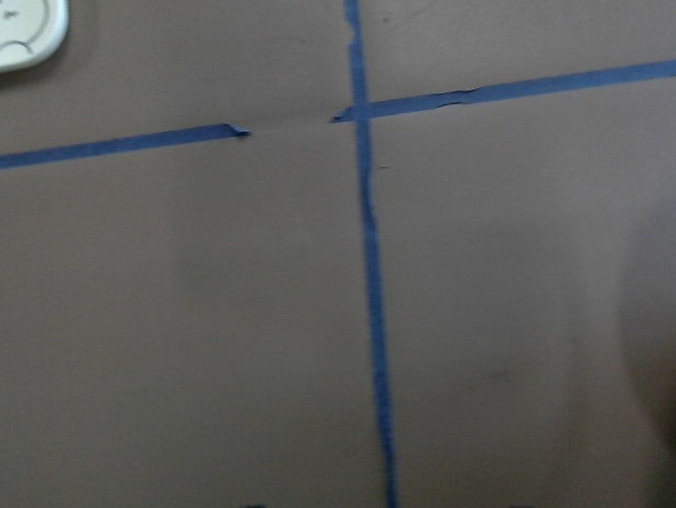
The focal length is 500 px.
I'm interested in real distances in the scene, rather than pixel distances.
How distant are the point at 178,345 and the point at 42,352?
0.095m

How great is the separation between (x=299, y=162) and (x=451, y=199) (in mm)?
100

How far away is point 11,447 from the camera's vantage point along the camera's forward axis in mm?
334

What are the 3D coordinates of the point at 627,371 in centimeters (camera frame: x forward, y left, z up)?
(29.2, -16.9, -6.9)

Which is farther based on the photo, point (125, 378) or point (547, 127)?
point (125, 378)

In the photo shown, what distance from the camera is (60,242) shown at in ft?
1.117

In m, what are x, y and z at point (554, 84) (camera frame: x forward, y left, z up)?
(0.308, -0.134, 0.105)

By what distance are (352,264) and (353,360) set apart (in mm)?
59

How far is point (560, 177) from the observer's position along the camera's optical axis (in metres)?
0.304

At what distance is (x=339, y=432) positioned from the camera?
0.310 m

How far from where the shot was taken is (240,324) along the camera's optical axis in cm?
32.2

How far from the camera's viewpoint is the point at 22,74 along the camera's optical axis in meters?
0.353

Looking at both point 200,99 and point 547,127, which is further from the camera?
point 200,99

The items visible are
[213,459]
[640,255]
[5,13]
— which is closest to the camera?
[640,255]

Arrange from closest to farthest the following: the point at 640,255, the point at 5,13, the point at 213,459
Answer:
the point at 640,255 → the point at 213,459 → the point at 5,13

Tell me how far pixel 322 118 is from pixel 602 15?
0.184 m

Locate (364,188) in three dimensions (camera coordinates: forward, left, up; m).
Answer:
(0.318, -0.017, 0.041)

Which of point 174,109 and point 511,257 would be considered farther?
point 174,109

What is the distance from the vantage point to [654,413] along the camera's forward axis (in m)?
0.288

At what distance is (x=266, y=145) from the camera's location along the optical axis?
0.328 metres

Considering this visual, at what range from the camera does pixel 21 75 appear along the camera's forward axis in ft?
1.159

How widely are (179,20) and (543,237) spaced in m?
0.278

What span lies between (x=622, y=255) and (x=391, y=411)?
16.6 centimetres
